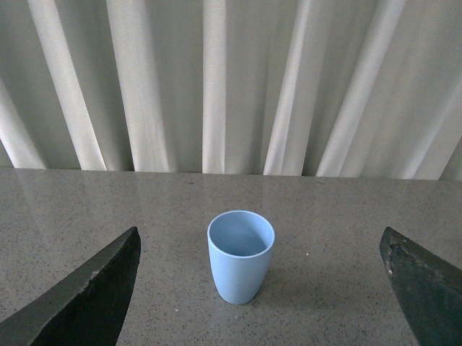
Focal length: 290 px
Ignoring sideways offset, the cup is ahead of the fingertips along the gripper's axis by 0.216 meters.
